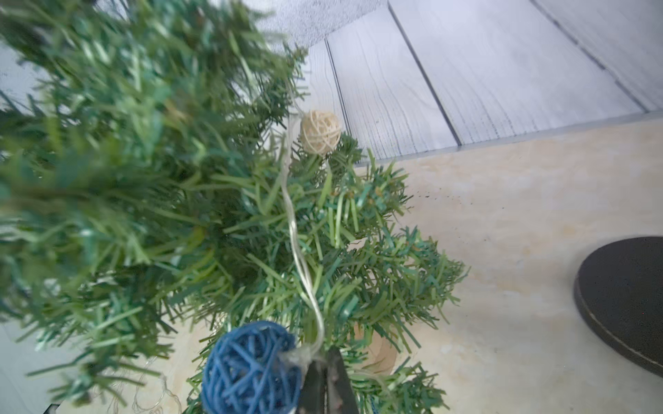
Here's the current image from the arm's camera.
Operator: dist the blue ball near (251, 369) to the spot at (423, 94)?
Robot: approximately 0.483m
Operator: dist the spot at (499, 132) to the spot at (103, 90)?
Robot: approximately 0.508m
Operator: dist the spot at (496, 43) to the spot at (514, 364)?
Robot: approximately 0.392m
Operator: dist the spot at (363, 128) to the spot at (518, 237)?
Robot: approximately 0.358m
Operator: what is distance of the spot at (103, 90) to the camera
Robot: approximately 0.077m
